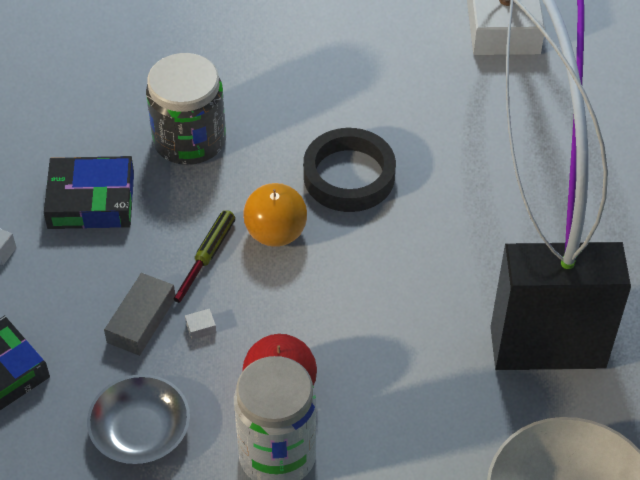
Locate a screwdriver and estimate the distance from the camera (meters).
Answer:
(207, 250), 1.485 meters

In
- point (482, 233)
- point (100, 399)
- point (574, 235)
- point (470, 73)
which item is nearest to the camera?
point (574, 235)

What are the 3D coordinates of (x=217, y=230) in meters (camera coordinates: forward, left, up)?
(1.501, 0.109, 0.010)

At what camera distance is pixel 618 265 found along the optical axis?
4.313ft

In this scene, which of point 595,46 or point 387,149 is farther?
point 595,46

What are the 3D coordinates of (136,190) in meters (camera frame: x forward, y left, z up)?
(1.556, 0.202, 0.055)

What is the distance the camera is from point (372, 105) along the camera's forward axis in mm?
1634

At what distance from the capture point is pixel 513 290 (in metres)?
1.303

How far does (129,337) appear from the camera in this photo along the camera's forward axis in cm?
140.8

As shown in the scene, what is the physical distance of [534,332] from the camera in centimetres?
136.0

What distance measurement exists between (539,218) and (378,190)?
7.01 inches

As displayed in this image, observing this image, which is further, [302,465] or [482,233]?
[482,233]

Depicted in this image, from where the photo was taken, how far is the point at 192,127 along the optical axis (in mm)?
1523

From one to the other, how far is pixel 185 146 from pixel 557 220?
1.357 feet

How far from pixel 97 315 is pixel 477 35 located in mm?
560

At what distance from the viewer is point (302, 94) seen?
5.394 feet

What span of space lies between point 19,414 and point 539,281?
0.521 meters

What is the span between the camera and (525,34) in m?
1.656
